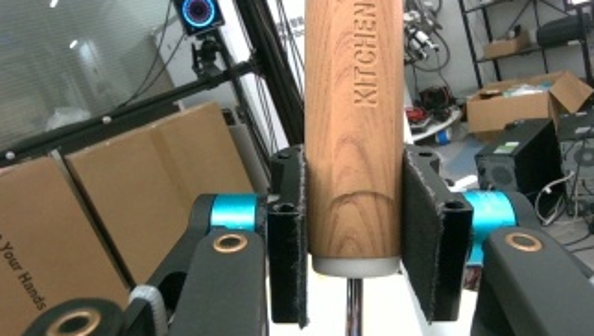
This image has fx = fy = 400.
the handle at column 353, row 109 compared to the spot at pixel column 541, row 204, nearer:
handle at column 353, row 109
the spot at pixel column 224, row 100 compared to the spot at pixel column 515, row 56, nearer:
spot at pixel column 224, row 100
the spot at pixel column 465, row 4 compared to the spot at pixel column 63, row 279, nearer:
spot at pixel column 63, row 279
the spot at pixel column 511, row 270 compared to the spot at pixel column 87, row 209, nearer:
spot at pixel column 511, row 270
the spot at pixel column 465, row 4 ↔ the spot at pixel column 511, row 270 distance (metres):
3.6
